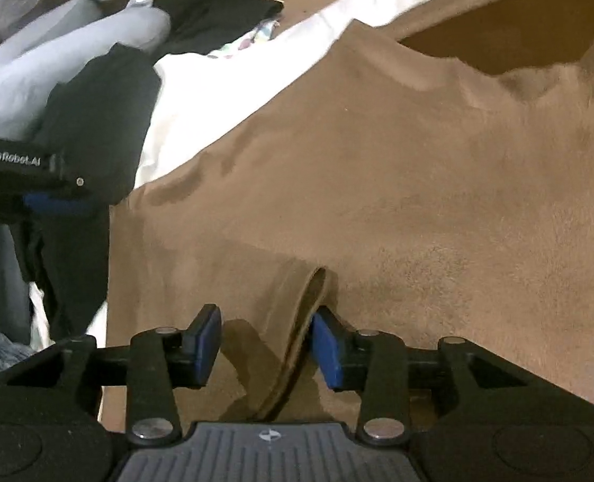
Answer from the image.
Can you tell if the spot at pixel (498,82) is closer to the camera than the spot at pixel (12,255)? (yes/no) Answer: Yes
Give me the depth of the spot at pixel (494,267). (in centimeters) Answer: 11.9 centimeters
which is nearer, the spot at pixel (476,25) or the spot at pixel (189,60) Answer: The spot at pixel (476,25)
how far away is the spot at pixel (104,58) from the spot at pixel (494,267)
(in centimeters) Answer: 30.7 centimeters
